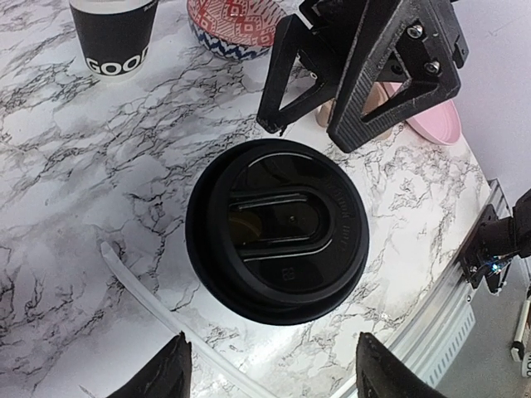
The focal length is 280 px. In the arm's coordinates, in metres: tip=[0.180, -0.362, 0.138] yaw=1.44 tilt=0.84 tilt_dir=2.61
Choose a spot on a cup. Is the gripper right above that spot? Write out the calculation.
Cup: pixel (113, 28)
Going straight down, the gripper lands at: (208, 320)
Error right in the picture ≈ -0.110 m
Error up in the picture ≈ 0.204 m
Picture right, in the arm's axes = (cos(yaw), sin(yaw)) = (cos(1.44), sin(1.44)) = (0.130, 0.991)
Picture up, in the arm's axes = (-sin(yaw), cos(yaw)) = (-0.991, 0.130)
Move = error right × picture right + error up × picture up = -0.110 × (0.130, 0.991) + 0.204 × (-0.991, 0.130) = (-0.216, -0.082) m
Target = tip + move = (0.180, -0.362) + (-0.216, -0.082) = (-0.036, -0.444) m
Length of the move = √((-0.216)² + (-0.082)²) = 0.231 m
Lined up (within 0.02 m)? 0.231 ≥ 0.02, so no
